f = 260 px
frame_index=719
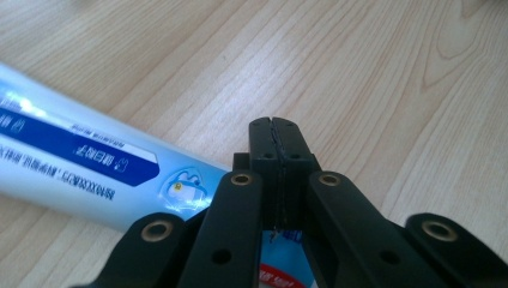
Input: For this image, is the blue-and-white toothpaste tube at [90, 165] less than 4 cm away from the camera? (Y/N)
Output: N.
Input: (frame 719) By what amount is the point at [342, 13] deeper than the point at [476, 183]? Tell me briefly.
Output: By about 2.8 cm.
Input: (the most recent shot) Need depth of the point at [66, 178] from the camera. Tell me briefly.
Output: 9.9 cm, roughly.
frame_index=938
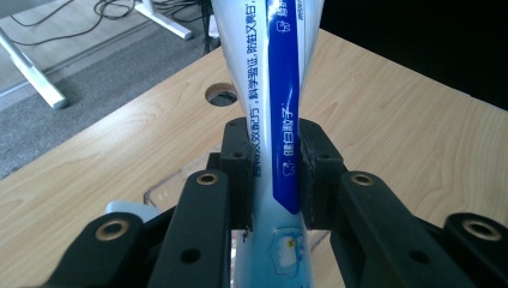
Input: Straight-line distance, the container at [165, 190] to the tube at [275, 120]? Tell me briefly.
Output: Straight line: 22.9 cm.
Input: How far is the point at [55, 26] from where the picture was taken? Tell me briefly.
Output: Looks like 141.9 cm.
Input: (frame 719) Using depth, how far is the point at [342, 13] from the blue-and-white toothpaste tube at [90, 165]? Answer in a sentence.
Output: That's roughly 16.8 cm.
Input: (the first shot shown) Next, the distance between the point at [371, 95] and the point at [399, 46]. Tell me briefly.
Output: Straight line: 4.5 cm.
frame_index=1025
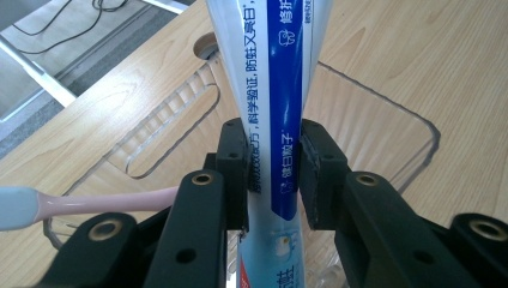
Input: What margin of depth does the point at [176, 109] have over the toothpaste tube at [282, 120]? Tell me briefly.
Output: 16.5 cm behind.
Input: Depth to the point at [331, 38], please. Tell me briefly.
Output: Roughly 27.2 cm.
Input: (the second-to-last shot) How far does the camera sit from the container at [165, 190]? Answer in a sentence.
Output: It's about 28.4 cm away.
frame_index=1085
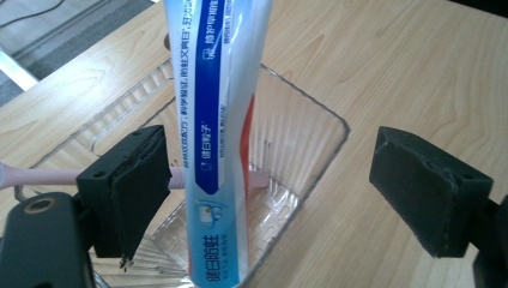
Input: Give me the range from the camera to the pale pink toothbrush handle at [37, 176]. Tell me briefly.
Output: About 9.5 cm.
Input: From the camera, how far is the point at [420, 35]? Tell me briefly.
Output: Somewhere near 30.3 cm.
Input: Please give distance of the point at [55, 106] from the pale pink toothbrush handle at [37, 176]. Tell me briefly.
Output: 21.3 cm or so.
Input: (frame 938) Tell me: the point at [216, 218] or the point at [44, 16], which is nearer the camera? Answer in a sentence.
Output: The point at [216, 218] is in front.
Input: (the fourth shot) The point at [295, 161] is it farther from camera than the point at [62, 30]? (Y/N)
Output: N.
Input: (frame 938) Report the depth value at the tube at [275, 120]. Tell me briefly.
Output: 9.0 cm or so.
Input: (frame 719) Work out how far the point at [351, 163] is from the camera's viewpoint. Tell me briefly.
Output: Roughly 13.8 cm.
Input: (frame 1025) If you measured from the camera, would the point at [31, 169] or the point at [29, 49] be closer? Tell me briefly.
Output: Going with the point at [31, 169].
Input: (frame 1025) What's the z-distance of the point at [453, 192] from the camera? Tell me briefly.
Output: Maybe 17.9 cm.
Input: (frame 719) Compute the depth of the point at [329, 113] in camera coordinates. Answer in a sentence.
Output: The camera is 14.6 cm from the point at [329, 113].
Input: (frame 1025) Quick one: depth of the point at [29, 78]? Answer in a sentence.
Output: Its depth is about 124.3 cm.
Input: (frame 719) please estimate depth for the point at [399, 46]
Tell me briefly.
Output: About 16.6 cm.
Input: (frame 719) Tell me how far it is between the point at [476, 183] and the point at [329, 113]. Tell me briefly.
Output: Close to 8.9 cm.
